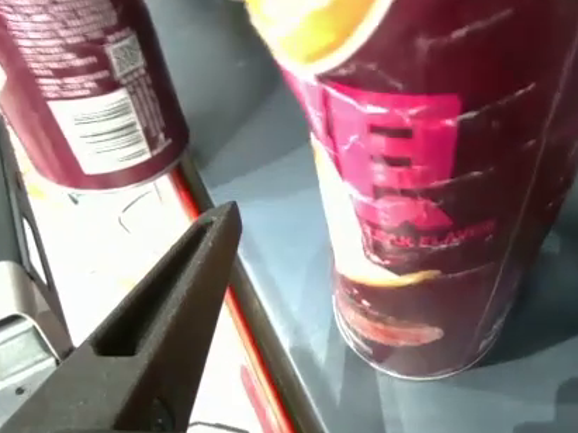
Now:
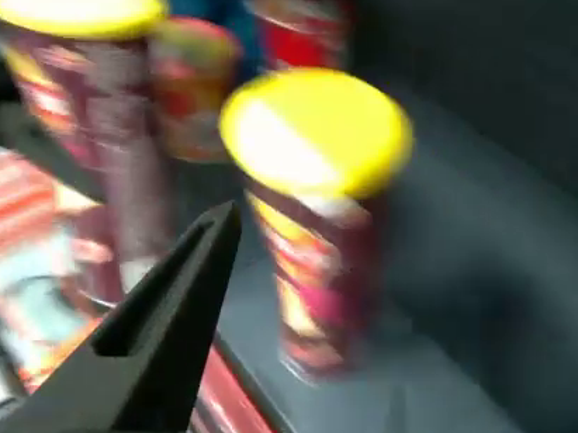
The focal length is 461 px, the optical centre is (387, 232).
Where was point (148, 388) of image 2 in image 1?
on the gripper
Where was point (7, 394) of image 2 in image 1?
[19, 311]
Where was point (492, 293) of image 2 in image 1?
out of view
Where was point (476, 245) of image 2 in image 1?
out of view
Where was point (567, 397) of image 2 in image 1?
out of view
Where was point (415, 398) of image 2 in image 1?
out of view
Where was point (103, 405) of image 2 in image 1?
on the gripper
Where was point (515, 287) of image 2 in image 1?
out of view
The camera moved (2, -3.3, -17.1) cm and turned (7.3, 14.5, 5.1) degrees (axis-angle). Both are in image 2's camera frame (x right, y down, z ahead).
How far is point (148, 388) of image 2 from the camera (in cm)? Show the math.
Same point in image 1: it moves with the camera, so can't triangulate
Depth ~ 7.3 cm
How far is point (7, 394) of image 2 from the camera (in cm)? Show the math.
Same point in image 1: (19, 311)
Lens distortion: small
With the camera's turn undone = (19, 311) rotated by (-7.3, -14.5, -5.1) degrees = (-236, 459)
Disparity in x = -236 - 7 = -243 px
Pixels from centre = -236 - 387 = -623 px
Depth = (focal length * move right - pixels from centre * move ahead) / disparity = (461 * 2 - (-623) * (-17.1)) / (-243) = (922 - 10653.3) / (-243) = -9731.3 / (-243) = 40.0 cm
